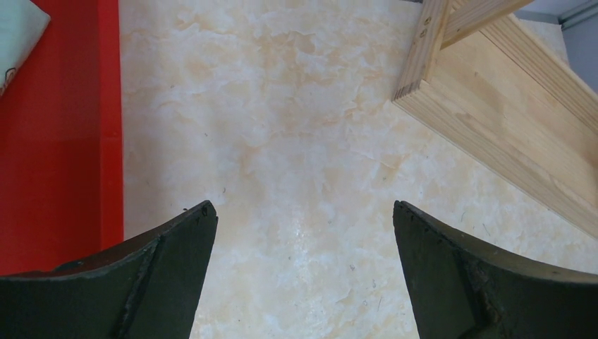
Operator: Is the pale green cloth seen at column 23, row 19 to the gripper's left or to its right?
Robot: left
Operator: How far is the pale green cloth in front of your fingers, counting only the gripper's forward direction? Give it in metres. Number only.
Robot: 0.168
